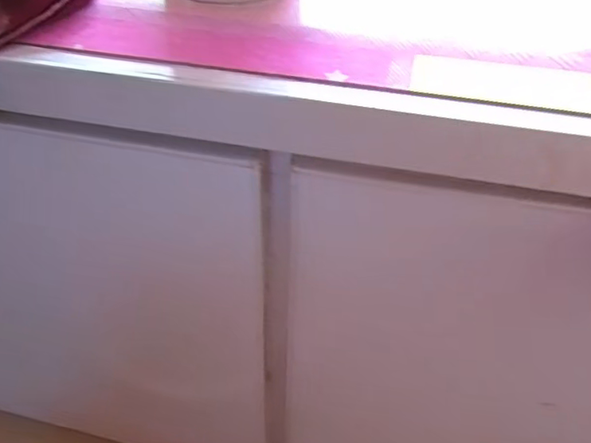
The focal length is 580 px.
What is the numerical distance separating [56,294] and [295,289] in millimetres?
634

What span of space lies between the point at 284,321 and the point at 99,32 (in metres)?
0.256

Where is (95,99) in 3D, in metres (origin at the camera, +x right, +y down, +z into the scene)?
(-0.108, -0.066, 0.303)

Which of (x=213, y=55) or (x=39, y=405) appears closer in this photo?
(x=213, y=55)

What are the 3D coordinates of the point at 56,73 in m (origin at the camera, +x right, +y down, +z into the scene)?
(-0.126, -0.078, 0.292)

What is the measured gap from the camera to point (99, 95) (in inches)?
11.73

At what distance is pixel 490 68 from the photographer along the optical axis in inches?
11.37

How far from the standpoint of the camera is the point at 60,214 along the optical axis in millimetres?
838

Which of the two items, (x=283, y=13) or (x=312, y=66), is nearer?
(x=312, y=66)

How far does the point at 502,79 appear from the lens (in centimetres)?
28.7

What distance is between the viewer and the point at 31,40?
1.004ft

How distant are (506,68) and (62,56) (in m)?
0.224

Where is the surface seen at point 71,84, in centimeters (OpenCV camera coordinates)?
(-12.0, -7.3, 29.8)

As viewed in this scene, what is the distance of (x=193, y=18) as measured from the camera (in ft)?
1.023

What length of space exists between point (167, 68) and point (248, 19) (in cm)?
6.0

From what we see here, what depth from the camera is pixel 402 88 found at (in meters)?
0.284

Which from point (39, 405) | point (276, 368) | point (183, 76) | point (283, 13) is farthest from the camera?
point (39, 405)

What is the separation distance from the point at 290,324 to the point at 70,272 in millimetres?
577

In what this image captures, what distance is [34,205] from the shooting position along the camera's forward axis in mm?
817

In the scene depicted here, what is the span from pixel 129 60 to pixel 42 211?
62.0 centimetres

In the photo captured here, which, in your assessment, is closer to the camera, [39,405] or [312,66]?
[312,66]

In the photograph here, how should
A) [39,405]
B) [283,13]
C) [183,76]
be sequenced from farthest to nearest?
[39,405] → [283,13] → [183,76]

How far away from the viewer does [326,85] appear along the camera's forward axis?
0.927 feet
